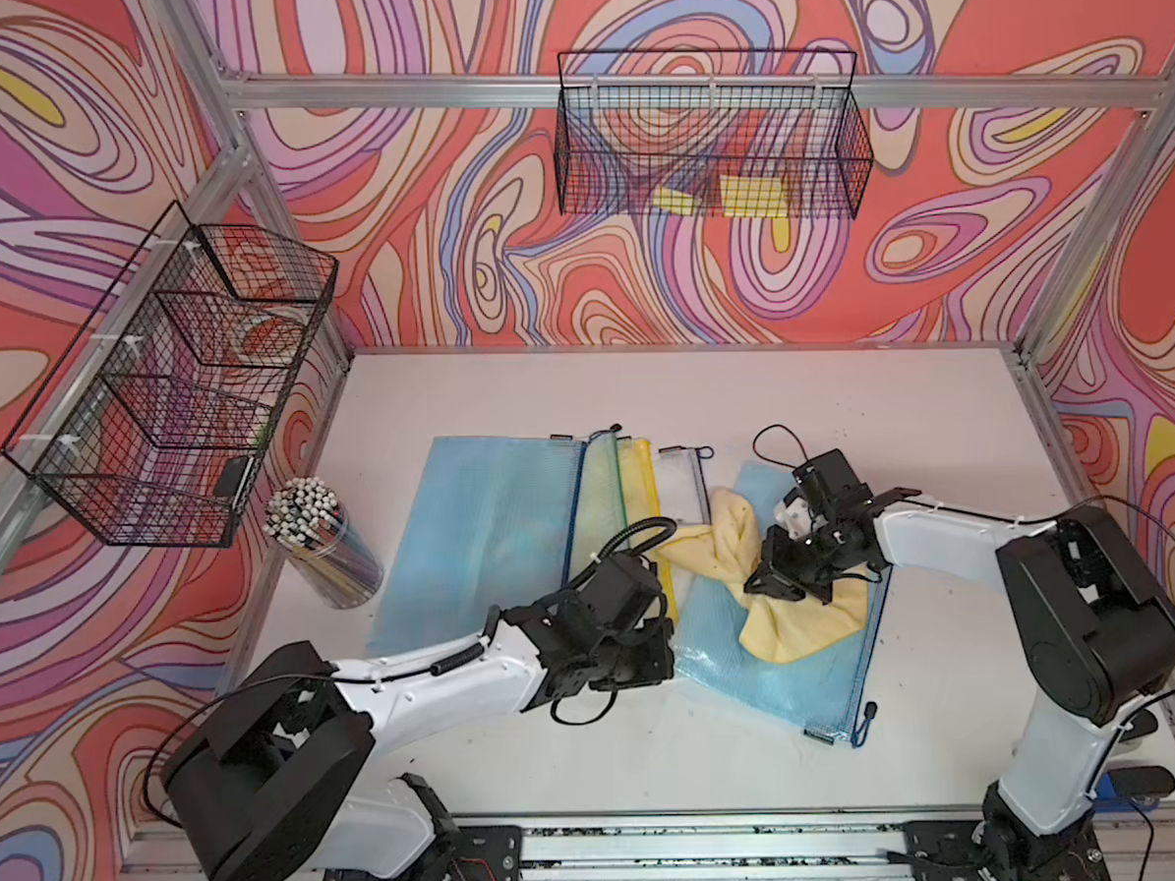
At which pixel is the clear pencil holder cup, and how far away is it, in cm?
(307, 519), 80.9 cm
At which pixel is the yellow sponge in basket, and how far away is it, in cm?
(757, 190), 93.0 cm
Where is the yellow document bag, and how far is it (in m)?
(638, 480), 1.052 m
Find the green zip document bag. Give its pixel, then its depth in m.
(600, 513), 1.012 m
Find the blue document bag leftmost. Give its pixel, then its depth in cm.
(485, 528), 101.3 cm
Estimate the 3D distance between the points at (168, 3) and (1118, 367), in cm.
129.8
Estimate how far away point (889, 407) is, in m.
1.158
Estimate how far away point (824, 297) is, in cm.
119.6
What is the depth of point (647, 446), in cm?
109.4
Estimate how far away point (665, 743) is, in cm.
84.4
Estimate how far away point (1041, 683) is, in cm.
53.6
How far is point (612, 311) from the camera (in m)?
1.216
